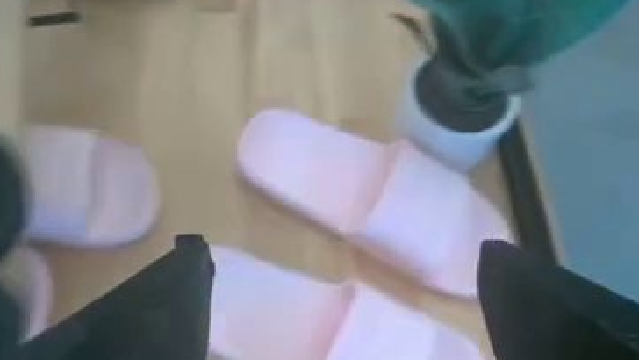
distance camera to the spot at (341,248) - 50.0 cm
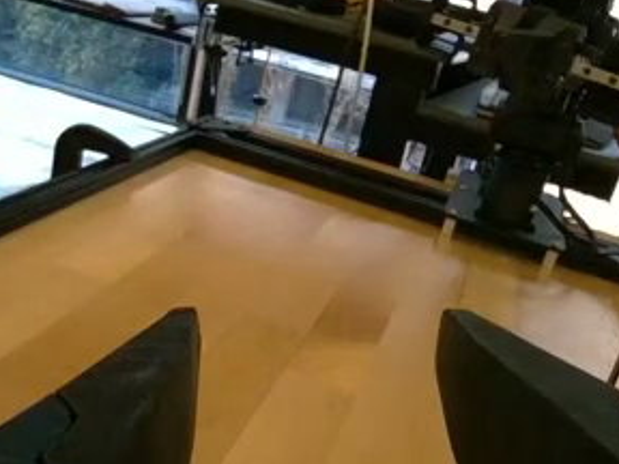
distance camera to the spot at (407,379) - 47.1 cm
